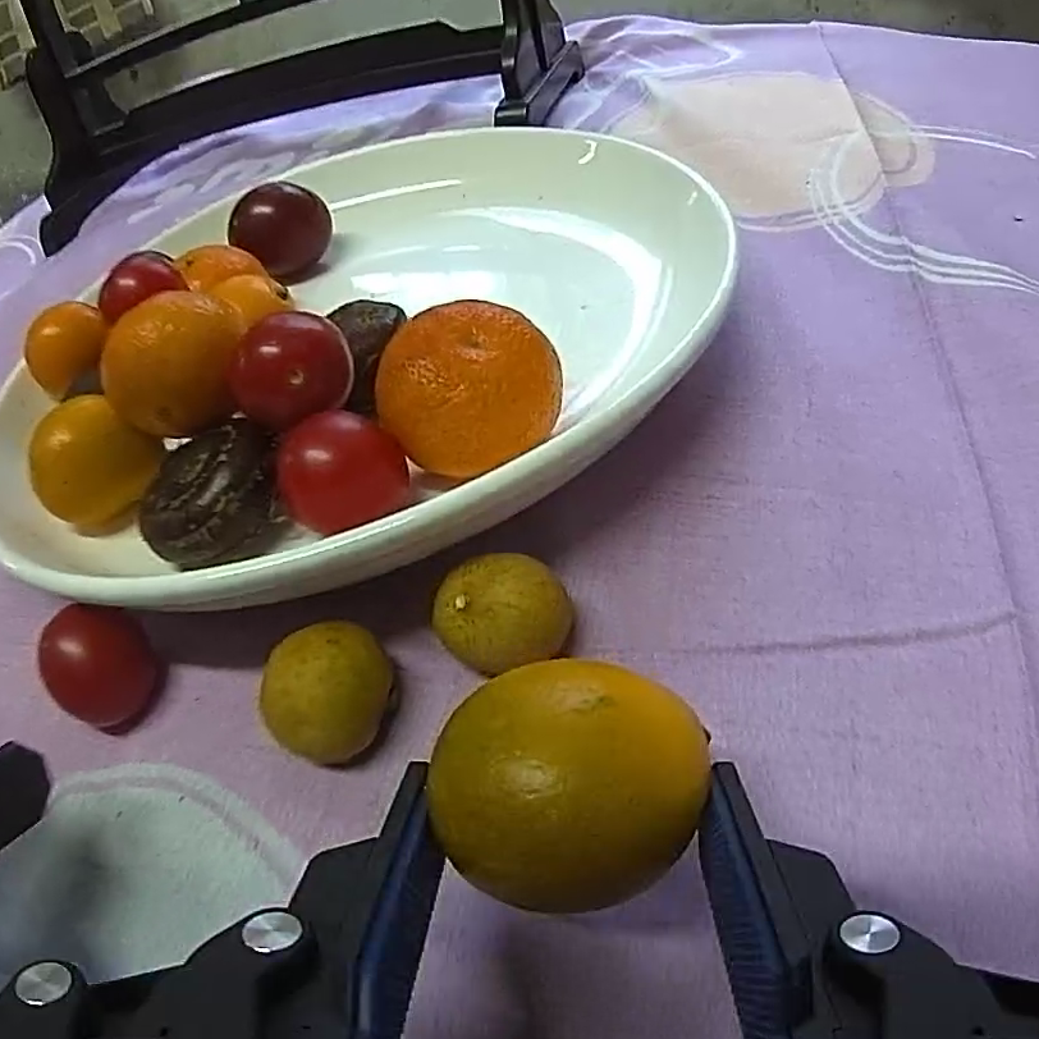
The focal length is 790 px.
Cropping steadily from the right border, which object starts losing pixels first: the yellow-orange citrus or the loose red tomato near [97, 664]?
Answer: the yellow-orange citrus
In a Ken Burns effect going from the loose red tomato near [97, 664] to the yellow-orange citrus, does the view drift right or left?
Answer: right
Assuming identical actual sizes, which would cover more pixels: the yellow-orange citrus or the loose red tomato near [97, 664]?
Answer: the yellow-orange citrus
